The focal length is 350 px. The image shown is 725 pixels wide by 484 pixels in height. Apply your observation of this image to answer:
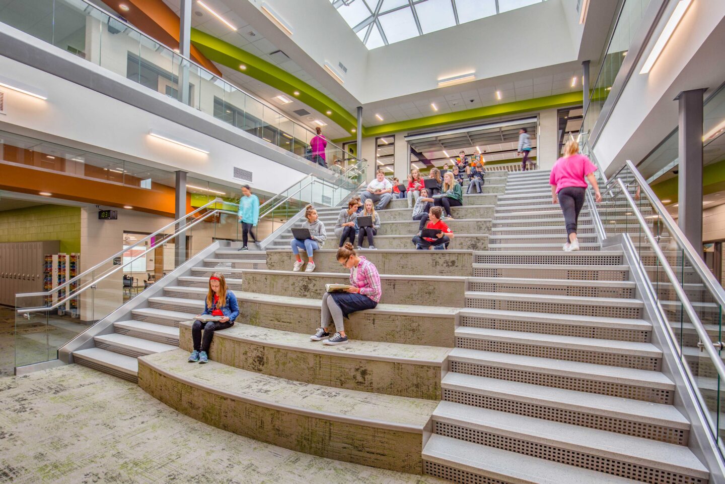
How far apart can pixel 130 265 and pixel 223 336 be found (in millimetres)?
3492

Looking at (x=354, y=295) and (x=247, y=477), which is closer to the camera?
(x=247, y=477)

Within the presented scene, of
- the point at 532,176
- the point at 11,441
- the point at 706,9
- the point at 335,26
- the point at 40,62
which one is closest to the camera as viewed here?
the point at 11,441

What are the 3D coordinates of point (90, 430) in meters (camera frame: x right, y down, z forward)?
(-2.38, 1.64, 3.09)

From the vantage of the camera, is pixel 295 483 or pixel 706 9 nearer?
pixel 295 483

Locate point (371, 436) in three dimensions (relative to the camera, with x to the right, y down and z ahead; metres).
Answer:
(0.07, 1.40, 2.54)

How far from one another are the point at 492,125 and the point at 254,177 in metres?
11.5

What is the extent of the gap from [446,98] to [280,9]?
7.99m

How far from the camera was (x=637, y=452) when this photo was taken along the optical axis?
7.07ft

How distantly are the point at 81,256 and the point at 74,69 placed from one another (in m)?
5.88

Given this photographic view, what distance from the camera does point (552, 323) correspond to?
327 cm

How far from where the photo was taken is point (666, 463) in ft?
6.70

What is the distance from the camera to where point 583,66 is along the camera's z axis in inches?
485

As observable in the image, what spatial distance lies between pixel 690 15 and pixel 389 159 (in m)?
16.0

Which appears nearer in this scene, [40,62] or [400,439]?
[400,439]

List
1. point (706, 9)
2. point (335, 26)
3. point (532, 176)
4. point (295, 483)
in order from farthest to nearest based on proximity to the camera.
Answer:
point (335, 26) > point (532, 176) > point (706, 9) > point (295, 483)

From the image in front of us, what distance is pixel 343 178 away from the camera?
1230 cm

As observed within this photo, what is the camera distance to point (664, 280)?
2.93 meters

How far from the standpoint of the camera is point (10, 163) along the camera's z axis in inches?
255

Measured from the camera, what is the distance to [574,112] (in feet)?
50.3

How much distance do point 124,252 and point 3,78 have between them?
2979 mm

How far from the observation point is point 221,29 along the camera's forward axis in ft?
37.1

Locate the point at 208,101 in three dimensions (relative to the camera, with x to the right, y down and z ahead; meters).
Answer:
(-3.93, -3.58, 9.02)
